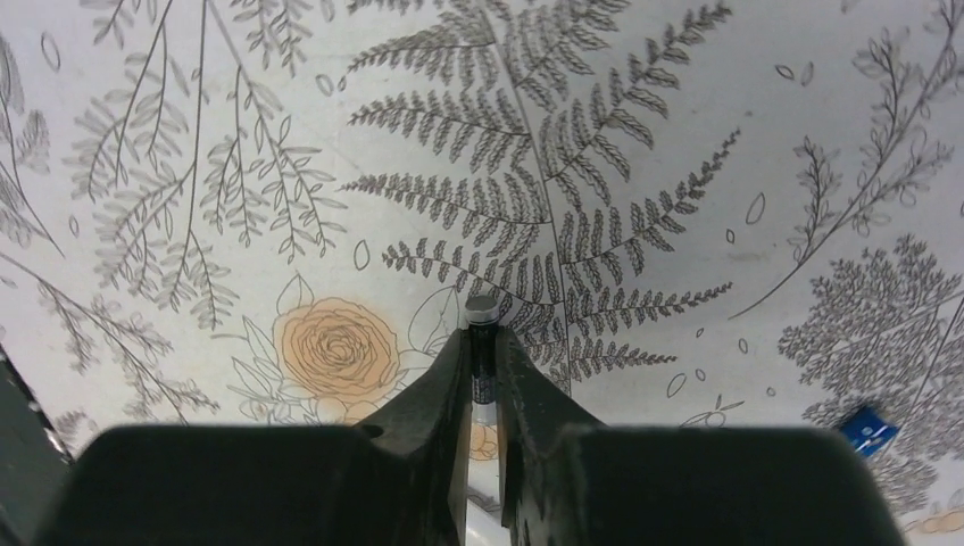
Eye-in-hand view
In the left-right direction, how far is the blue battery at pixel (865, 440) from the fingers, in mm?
right: 27 mm
